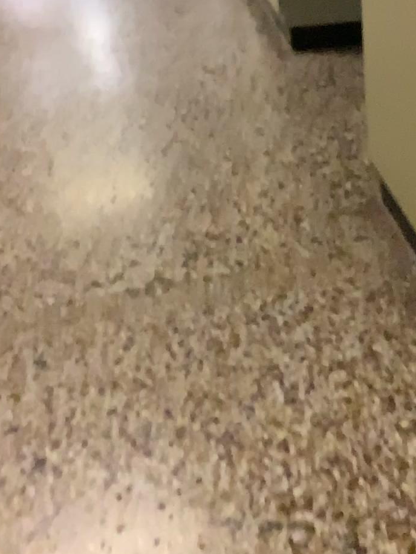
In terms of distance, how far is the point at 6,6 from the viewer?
483 centimetres

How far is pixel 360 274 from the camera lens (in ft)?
8.09

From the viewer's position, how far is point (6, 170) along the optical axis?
3.24 meters

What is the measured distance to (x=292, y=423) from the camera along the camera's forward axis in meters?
2.04

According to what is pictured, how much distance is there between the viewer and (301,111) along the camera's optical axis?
336cm

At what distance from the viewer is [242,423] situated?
206cm

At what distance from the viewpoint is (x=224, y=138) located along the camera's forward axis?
3.24 metres

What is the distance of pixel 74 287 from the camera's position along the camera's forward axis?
2.58 meters

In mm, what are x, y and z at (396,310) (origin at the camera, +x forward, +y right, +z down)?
(2320, 448, 80)

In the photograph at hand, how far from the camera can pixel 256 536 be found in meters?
1.80

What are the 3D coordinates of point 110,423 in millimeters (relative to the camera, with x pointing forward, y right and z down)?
(2112, -201, 303)

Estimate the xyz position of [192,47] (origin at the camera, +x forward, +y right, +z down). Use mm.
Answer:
(4032, -68, -962)

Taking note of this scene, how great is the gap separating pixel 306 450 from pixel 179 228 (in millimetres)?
978
